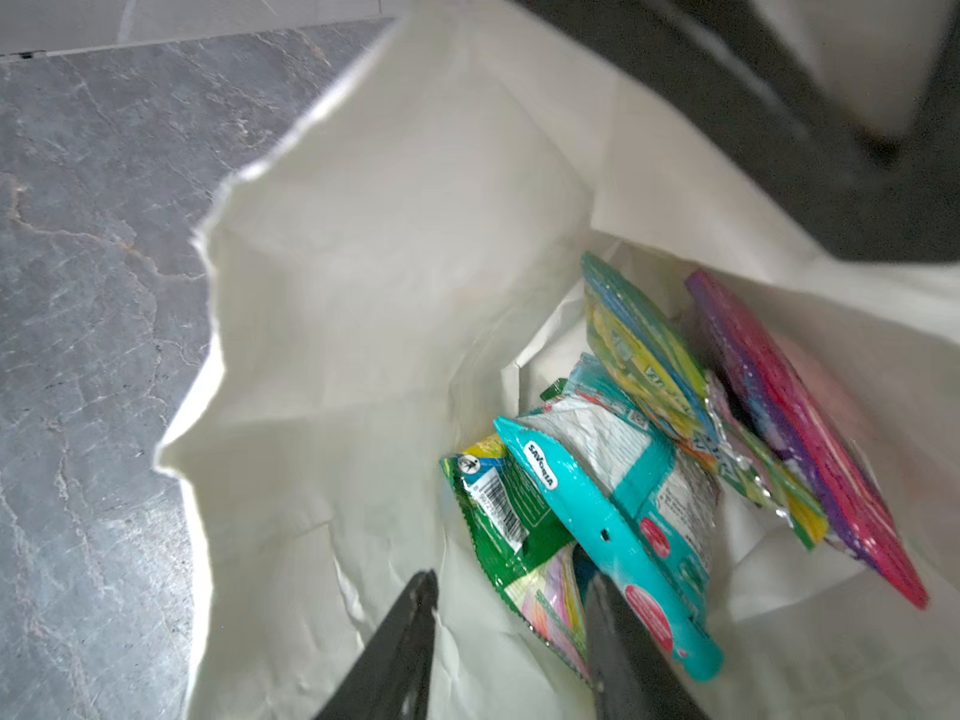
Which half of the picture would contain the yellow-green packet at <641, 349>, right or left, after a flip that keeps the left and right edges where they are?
right

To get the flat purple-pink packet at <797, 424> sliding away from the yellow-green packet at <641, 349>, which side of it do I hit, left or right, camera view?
left

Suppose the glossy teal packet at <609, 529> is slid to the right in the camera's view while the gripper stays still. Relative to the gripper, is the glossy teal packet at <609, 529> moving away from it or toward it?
away from it

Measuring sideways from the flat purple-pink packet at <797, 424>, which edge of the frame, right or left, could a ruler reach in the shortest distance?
right

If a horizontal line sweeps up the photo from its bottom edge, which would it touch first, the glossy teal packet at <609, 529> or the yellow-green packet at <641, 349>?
the glossy teal packet

